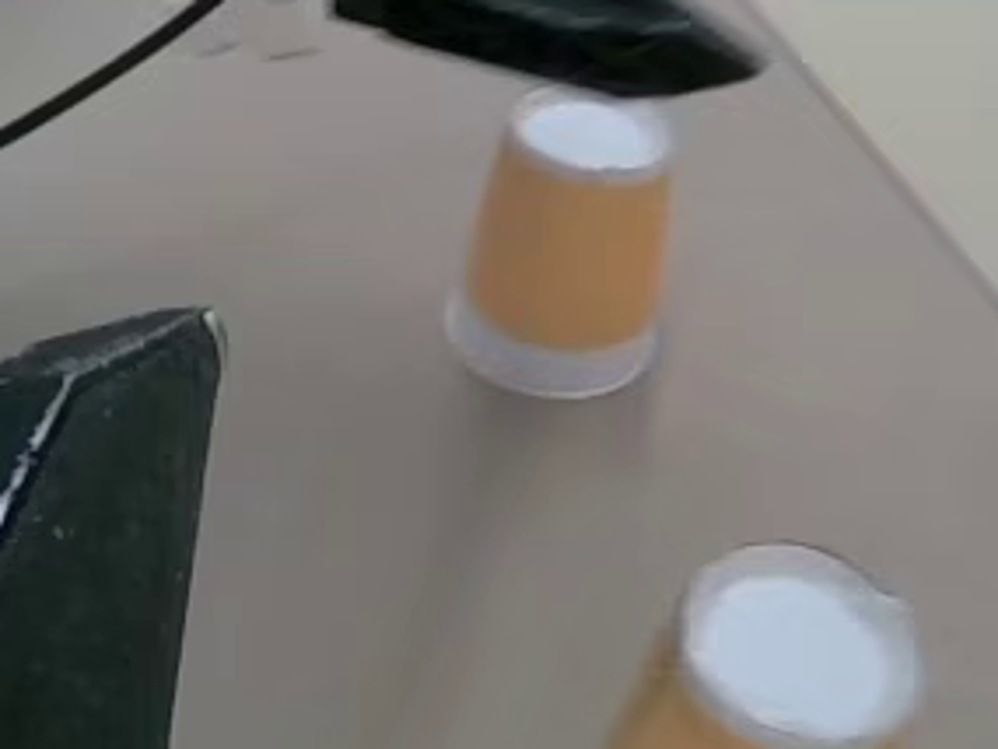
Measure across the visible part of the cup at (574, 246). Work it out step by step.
True size: about 6.1 cm
Endpoints: (475, 236), (663, 255)
Apparent size = sqrt((663 - 475)^2 + (255 - 236)^2) = 189 px
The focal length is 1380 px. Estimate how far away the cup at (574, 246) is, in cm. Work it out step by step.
Distance from the camera = focal length * true size / apparent size = 1380 * 6.1 / 189 = 44.5 cm
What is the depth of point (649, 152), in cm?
42.1
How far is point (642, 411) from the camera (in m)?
0.456
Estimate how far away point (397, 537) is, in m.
0.394
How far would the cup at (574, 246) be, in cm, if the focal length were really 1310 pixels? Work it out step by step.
Distance from the camera = focal length * true size / apparent size = 1310 * 6.1 / 189 = 42.3 cm
